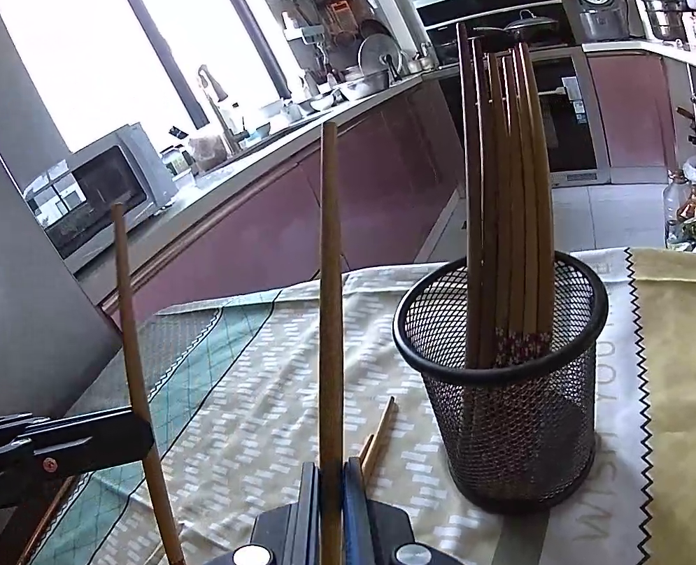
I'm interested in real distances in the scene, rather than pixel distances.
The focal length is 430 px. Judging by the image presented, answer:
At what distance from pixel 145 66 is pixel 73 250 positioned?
1.167 metres

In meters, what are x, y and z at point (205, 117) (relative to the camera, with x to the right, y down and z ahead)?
(-0.632, -0.784, 1.807)

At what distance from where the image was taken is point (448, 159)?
2.388 m

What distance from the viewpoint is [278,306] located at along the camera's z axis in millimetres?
451

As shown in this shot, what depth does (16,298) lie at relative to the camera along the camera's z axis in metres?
0.481

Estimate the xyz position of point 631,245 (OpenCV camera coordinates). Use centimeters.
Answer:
(118.8, -21.8, 152.7)

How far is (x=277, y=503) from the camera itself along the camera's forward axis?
9.19 inches

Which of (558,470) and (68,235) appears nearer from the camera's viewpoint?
(558,470)

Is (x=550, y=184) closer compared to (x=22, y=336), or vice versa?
(x=550, y=184)

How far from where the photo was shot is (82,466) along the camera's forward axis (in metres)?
0.115

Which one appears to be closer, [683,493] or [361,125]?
[683,493]

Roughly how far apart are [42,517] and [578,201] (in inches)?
93.59

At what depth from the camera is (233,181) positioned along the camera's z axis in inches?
39.23

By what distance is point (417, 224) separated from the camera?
193.7 cm

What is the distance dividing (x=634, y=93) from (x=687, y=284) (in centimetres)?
215.3

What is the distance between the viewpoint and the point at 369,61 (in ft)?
6.919

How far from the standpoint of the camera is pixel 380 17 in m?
2.522

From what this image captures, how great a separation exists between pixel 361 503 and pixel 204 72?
1.646m

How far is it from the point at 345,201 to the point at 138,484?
48.16 inches

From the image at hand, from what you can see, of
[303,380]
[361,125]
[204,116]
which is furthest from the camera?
[204,116]

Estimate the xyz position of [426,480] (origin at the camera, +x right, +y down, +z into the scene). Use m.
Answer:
(0.044, 0.105, 0.211)

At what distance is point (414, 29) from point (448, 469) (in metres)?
2.919

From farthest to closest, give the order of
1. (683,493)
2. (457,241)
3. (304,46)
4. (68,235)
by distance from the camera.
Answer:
1. (304,46)
2. (457,241)
3. (68,235)
4. (683,493)
